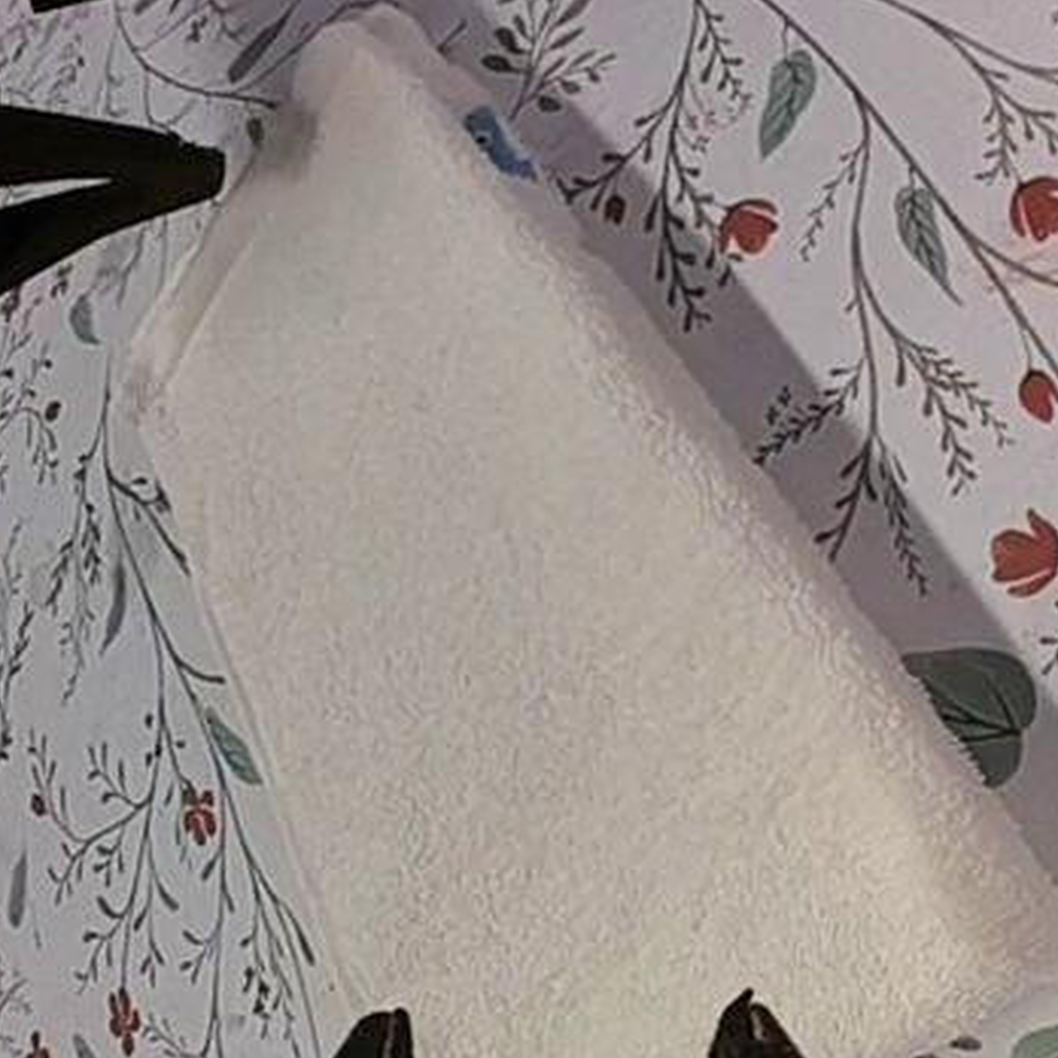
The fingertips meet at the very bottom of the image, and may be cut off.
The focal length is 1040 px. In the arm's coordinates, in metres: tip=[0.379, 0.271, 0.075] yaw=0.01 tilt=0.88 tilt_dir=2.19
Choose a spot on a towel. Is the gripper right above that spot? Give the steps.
Towel: pixel (609, 773)
Going straight down, the gripper lands at: (778, 962)
Offset right in the image: about -0.029 m
Offset up in the image: about 0.028 m
Image right, in the arm's axes = (cos(yaw), sin(yaw)) = (cos(0.01), sin(0.01)) = (1.000, 0.010)
Image up, in the arm's axes = (-sin(yaw), cos(yaw)) = (-0.010, 1.000)
Move = offset right * image right + offset up * image up = -0.029 * (1.000, 0.010) + 0.028 * (-0.010, 1.000) = (-0.029, 0.028) m
Goal = tip + move = (0.379, 0.271) + (-0.029, 0.028) = (0.350, 0.299) m
Length of the move = sqrt((-0.029)^2 + 0.028^2) = 0.040 m
Lined up (within 0.02 m)? 0.040 >= 0.02, so no
